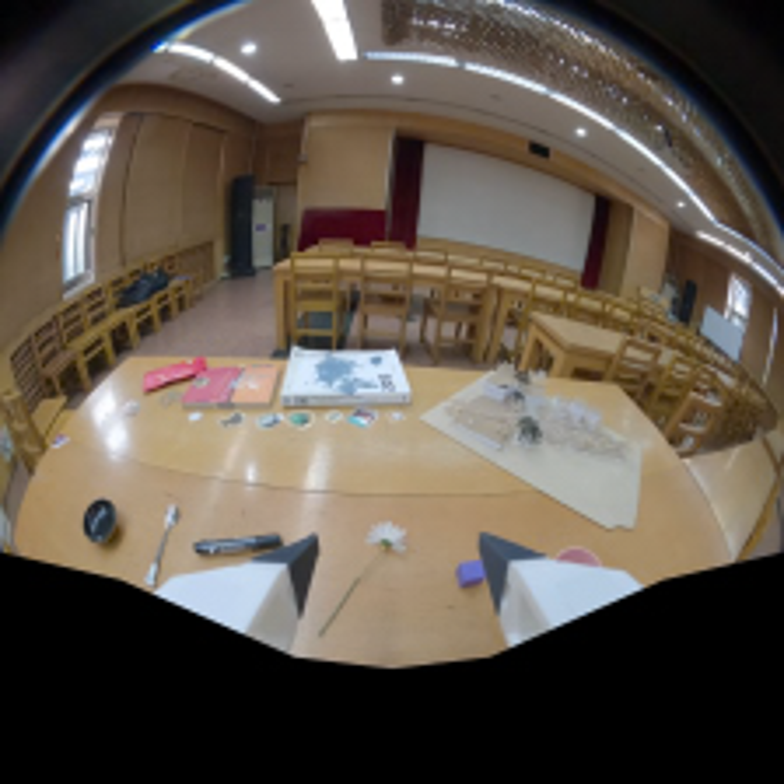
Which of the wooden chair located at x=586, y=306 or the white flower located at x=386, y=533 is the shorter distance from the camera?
the white flower
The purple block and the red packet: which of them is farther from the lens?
the red packet
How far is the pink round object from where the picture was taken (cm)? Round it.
34 cm
